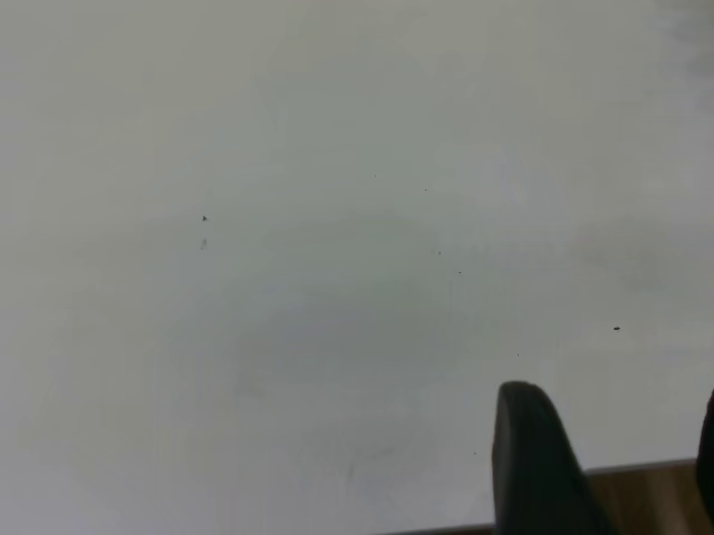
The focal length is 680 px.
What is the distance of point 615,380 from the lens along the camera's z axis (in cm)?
40.5

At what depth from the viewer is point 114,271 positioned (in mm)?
412

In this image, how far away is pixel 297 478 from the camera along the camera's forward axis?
0.38 meters

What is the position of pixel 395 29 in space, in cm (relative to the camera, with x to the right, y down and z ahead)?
(2.2, -17.4, 48.5)

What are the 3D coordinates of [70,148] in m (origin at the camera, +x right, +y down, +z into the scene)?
(-0.190, -0.082, 0.447)

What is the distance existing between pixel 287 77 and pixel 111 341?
20.7 centimetres

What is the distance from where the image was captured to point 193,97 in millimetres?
456

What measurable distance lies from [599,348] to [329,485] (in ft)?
0.58

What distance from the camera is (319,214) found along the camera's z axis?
427mm

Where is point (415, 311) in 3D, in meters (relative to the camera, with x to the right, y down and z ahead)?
(0.031, 0.022, 0.408)

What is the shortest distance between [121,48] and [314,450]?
11.96 inches

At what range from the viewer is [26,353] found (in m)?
0.40

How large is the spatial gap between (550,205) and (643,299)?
0.08m

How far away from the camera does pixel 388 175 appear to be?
1.442 feet

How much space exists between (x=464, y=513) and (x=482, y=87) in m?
0.28

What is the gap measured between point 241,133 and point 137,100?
0.243ft

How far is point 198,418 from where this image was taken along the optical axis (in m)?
0.38

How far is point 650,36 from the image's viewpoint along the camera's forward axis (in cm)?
50.4
